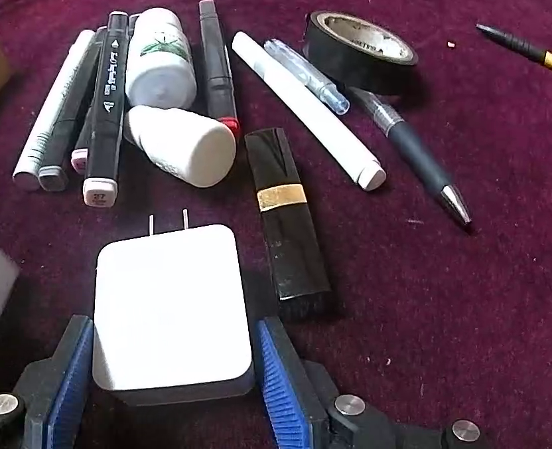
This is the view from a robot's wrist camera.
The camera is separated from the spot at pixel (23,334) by 12.7 cm.
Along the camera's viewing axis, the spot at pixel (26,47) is 26.7 cm out.
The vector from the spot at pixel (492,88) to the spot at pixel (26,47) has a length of 33.9 cm.
